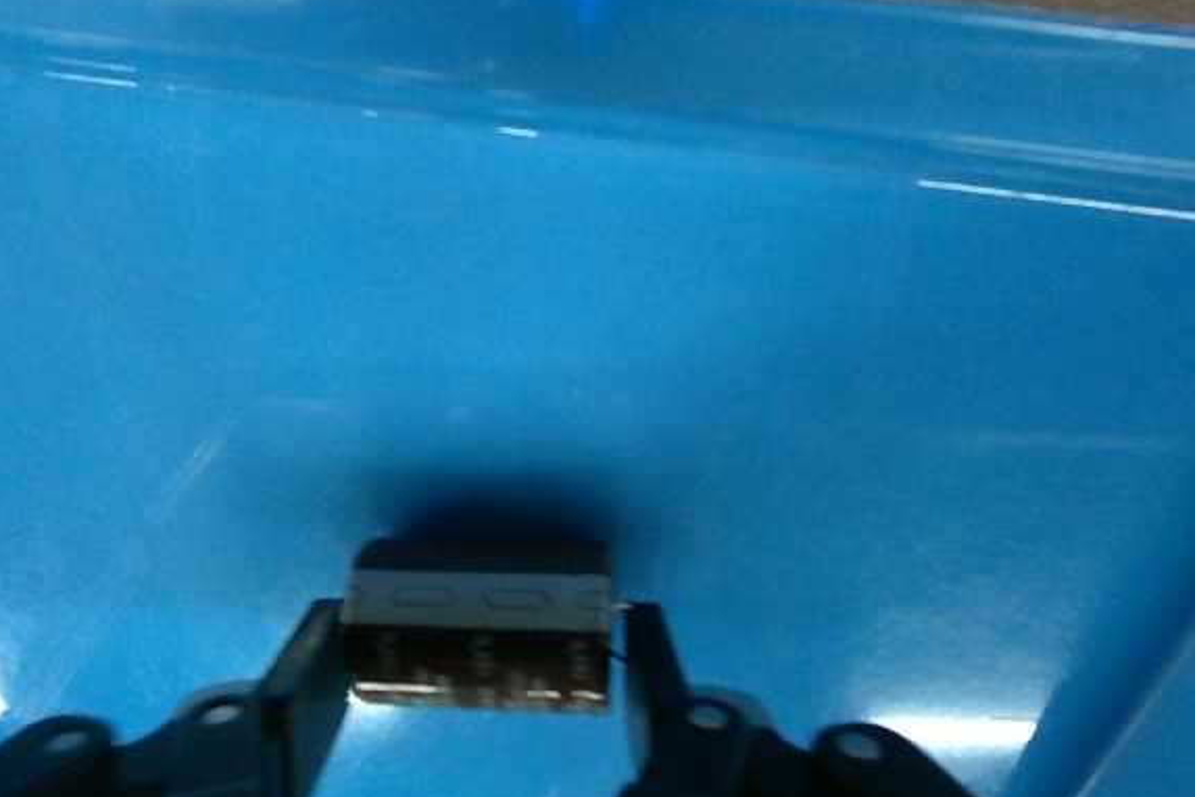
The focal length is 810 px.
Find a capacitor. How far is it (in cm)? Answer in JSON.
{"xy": [455, 626], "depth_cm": 13.9}
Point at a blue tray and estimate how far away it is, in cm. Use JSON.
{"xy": [280, 243], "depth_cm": 13.4}
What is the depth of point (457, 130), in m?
0.121
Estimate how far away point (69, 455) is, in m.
0.161
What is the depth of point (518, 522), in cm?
15.8
